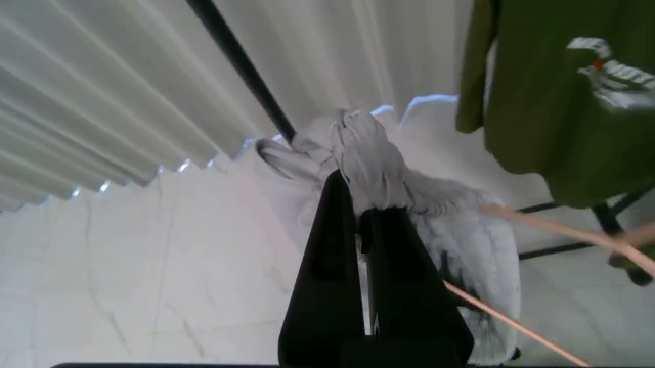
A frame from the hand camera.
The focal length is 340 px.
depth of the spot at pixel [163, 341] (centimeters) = 131
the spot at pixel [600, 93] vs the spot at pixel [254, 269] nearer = spot at pixel [600, 93]
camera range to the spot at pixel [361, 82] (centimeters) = 130
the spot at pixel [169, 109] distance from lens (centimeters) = 131
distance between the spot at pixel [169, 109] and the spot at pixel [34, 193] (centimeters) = 119
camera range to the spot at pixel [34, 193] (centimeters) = 182
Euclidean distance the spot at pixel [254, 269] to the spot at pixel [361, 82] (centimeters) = 86
